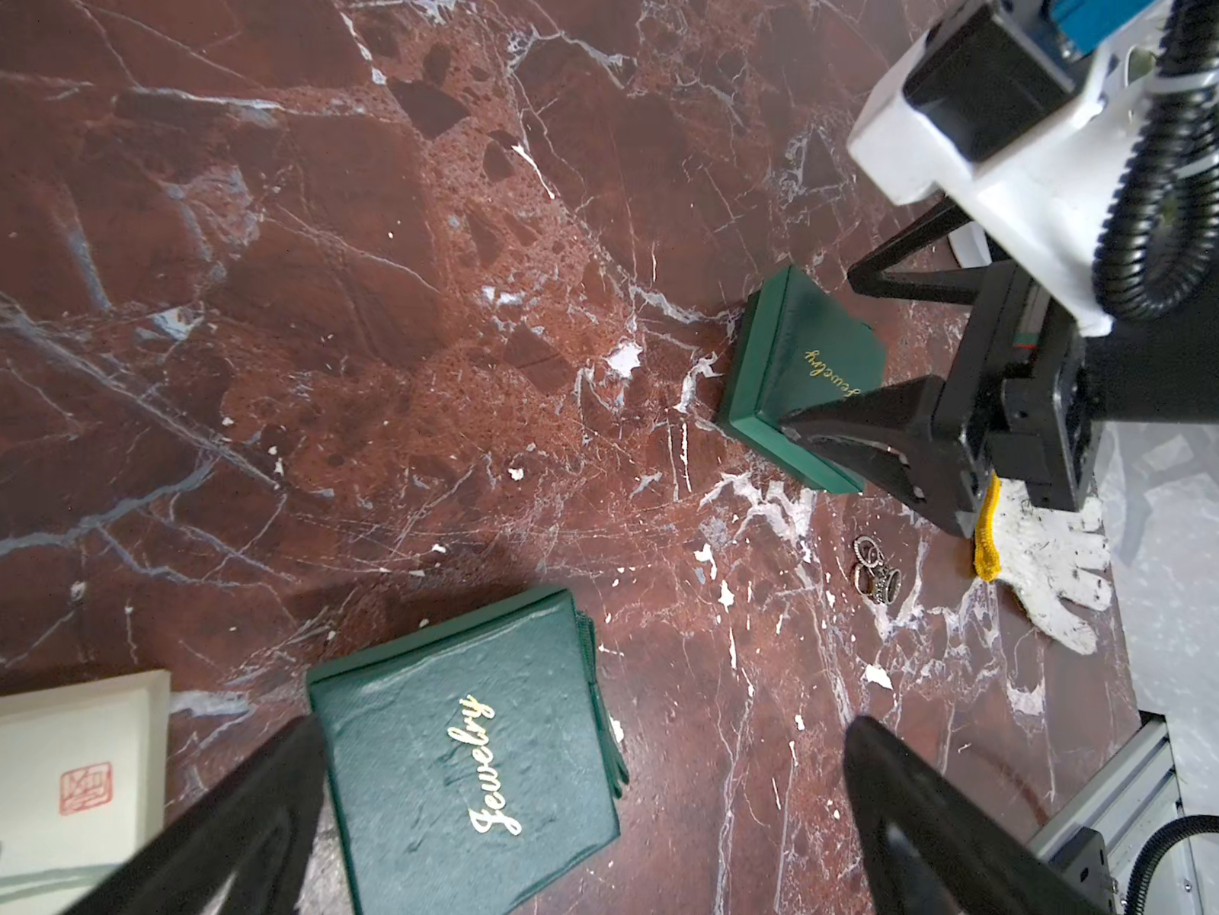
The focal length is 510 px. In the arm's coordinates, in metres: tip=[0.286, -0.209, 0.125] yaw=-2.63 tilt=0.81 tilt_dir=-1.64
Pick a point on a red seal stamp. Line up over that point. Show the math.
Red seal stamp: pixel (87, 789)
Going straight down, the gripper lands at: (462, 669)
Gap right in the image ≈ -0.087 m
Gap up in the image ≈ -0.016 m
Image right, in the arm's axes = (cos(yaw), sin(yaw)) = (cos(-2.63), sin(-2.63)) = (-0.872, -0.490)
Image up, in the arm's axes = (-sin(yaw), cos(yaw)) = (0.490, -0.872)
Move = gap right × image right + gap up × image up = -0.087 × (-0.872, -0.490) + (-0.016) × (0.490, -0.872) = (0.068, 0.057) m
Goal = tip + move = (0.286, -0.209) + (0.068, 0.057) = (0.354, -0.152) m
Distance to move = √(0.068² + 0.057²) = 0.089 m
Lined up already (within 0.02 m)? 0.089 ≥ 0.02, so no
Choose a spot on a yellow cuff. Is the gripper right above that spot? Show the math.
Yellow cuff: pixel (987, 548)
Going straight down, the gripper lands at: (462, 669)
Gap right in the image ≈ 0.399 m
Gap up in the image ≈ 0.039 m
Image right, in the arm's axes = (cos(yaw), sin(yaw)) = (cos(-2.63), sin(-2.63)) = (-0.872, -0.490)
Image up, in the arm's axes = (-sin(yaw), cos(yaw)) = (0.490, -0.872)
Move = gap right × image right + gap up × image up = 0.399 × (-0.872, -0.490) + 0.039 × (0.490, -0.872) = (-0.329, -0.230) m
Goal = tip + move = (0.286, -0.209) + (-0.329, -0.230) = (-0.043, -0.439) m
Distance to move = √((-0.329)² + (-0.230)²) = 0.401 m
Lined up (within 0.02 m)? 0.401 ≥ 0.02, so no
